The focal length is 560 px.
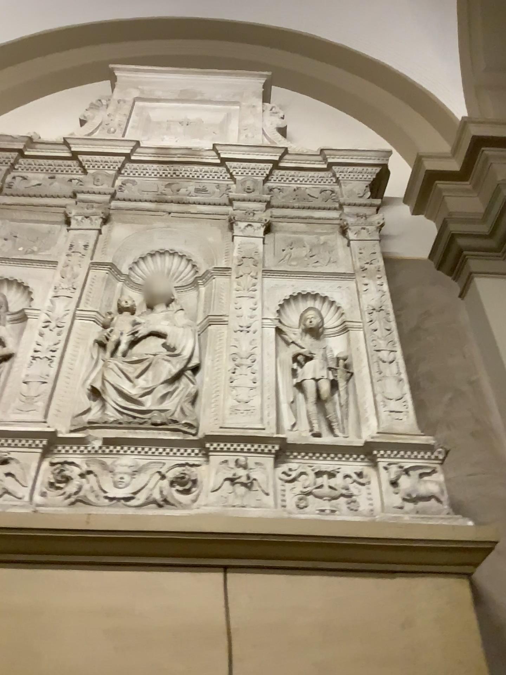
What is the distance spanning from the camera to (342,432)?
212 cm

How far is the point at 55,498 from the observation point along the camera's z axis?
1.79 m

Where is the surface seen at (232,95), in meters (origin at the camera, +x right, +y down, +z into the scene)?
(-0.14, -1.50, 3.51)

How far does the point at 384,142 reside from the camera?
3.54 metres

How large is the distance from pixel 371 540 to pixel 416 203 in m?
2.06

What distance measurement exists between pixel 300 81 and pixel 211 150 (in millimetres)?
1284

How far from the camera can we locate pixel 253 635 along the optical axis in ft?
5.07

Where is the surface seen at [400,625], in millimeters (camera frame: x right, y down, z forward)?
(413, 815, 1586)

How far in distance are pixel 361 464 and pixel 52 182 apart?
2153 mm

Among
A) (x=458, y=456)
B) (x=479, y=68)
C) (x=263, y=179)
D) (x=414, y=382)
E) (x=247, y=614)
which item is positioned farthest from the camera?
(x=479, y=68)

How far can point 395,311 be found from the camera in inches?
107

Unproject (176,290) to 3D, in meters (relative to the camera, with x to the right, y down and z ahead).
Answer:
(-0.35, -0.21, 2.57)

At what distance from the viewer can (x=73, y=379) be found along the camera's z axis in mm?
2160

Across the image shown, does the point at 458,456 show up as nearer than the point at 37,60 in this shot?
Yes

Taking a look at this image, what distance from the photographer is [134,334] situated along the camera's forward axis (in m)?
2.32

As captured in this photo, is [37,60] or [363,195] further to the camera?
[37,60]

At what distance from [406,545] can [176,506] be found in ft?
2.34

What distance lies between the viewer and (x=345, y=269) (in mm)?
2639

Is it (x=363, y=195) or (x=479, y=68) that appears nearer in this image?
(x=363, y=195)

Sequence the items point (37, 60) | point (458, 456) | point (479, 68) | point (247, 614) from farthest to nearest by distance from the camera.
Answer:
point (37, 60)
point (479, 68)
point (458, 456)
point (247, 614)

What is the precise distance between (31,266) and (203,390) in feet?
3.52

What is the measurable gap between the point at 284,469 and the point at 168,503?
1.32ft

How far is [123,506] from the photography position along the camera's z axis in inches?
70.5
